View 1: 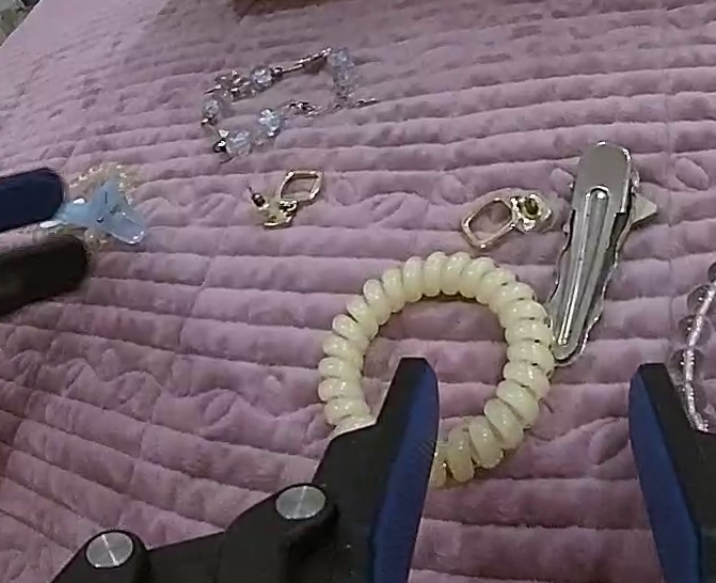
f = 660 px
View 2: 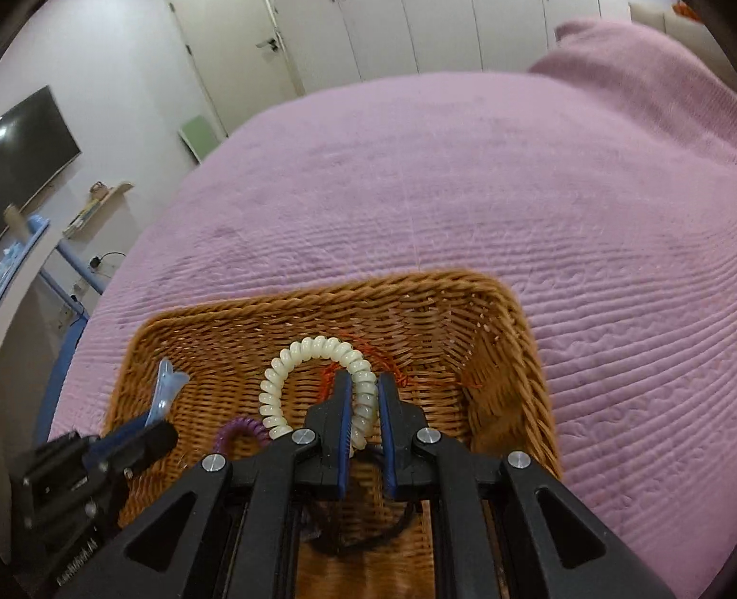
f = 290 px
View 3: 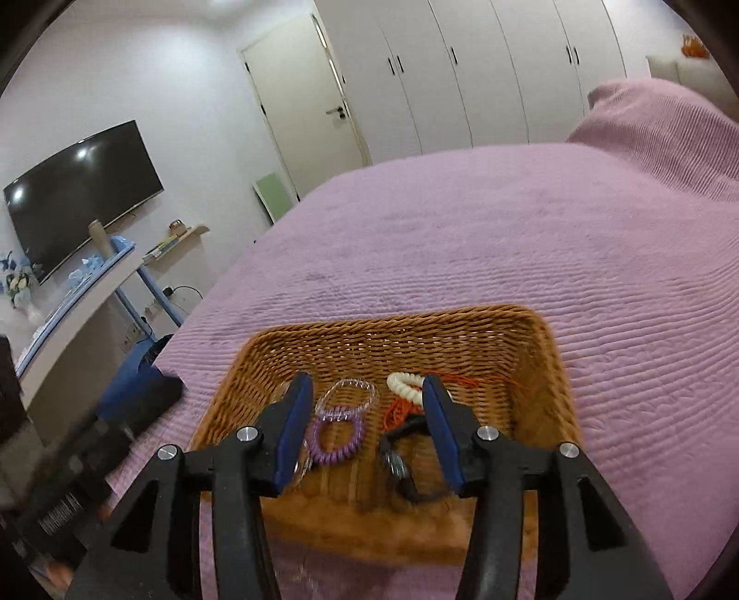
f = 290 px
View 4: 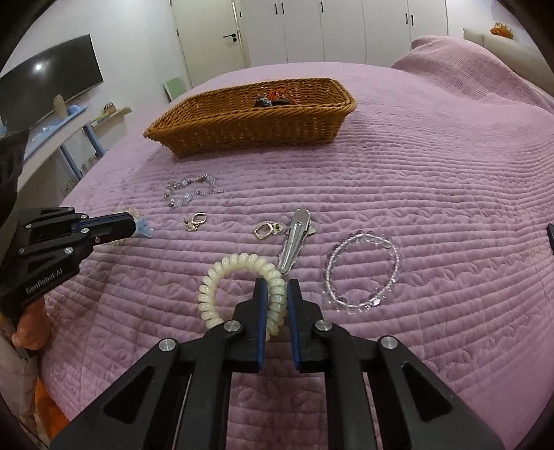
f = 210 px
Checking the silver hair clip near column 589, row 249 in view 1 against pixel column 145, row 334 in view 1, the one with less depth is the silver hair clip near column 589, row 249 in view 1.
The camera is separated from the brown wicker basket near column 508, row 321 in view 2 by 13.9 cm.
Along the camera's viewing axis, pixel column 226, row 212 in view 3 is 189.9 cm out.
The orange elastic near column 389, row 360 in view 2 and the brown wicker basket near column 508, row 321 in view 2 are 8.3 cm apart.
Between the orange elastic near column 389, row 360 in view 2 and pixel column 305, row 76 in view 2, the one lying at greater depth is pixel column 305, row 76 in view 2.
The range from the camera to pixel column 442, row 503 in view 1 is 12.8 cm.
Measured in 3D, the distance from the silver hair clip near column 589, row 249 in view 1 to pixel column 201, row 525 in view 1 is 11.3 cm.
